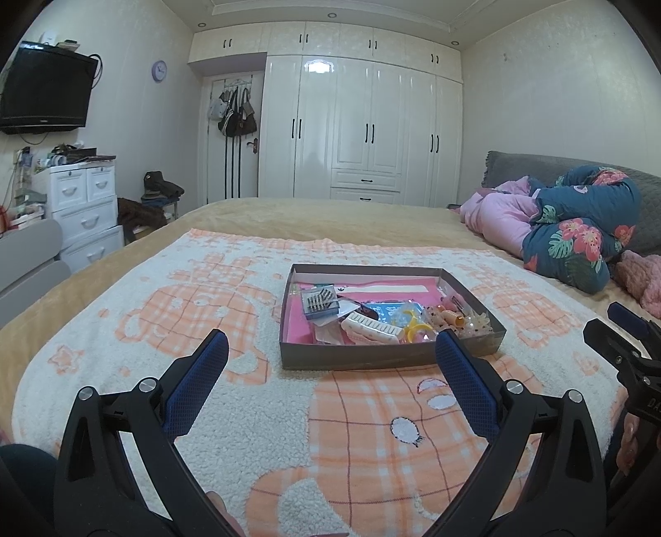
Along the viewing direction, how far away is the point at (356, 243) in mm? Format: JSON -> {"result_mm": 757}
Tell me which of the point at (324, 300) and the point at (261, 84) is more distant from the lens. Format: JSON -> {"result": "point at (261, 84)"}
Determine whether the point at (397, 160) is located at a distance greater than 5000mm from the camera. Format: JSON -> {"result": false}
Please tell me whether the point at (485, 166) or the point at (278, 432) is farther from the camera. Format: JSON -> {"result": "point at (485, 166)"}
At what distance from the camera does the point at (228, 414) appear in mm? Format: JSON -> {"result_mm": 192}
